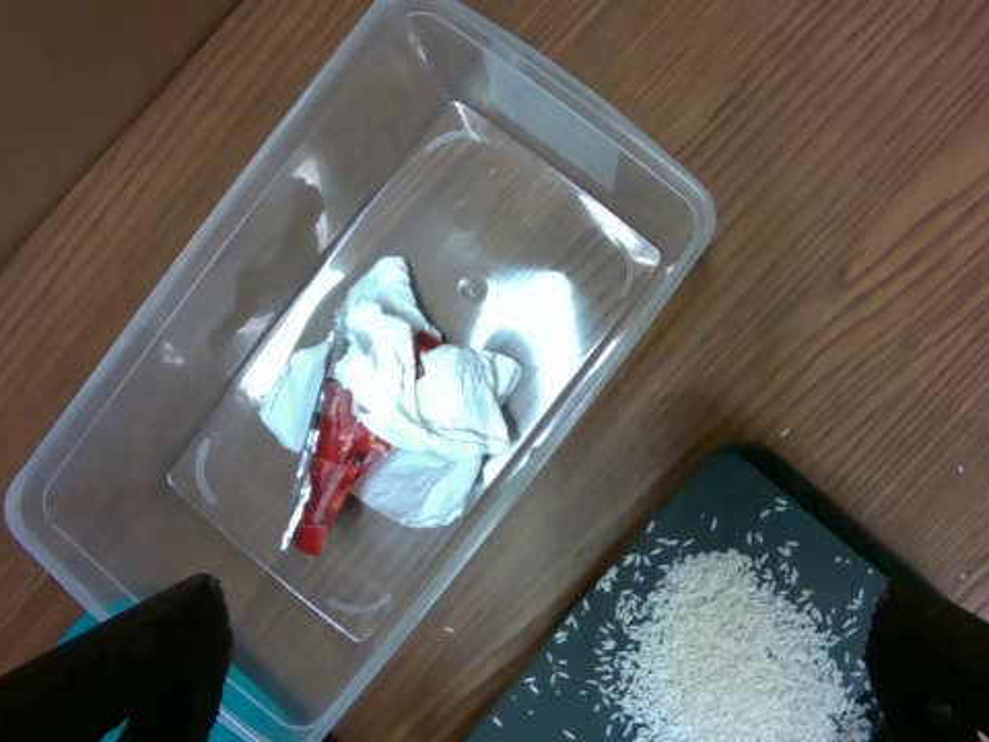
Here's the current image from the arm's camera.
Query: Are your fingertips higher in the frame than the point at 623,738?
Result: yes
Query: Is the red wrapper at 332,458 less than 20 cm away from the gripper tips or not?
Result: no
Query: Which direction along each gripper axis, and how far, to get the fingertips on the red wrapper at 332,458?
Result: 11.6 cm left, 12.2 cm down, 23.4 cm forward
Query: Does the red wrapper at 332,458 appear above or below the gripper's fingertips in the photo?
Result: above
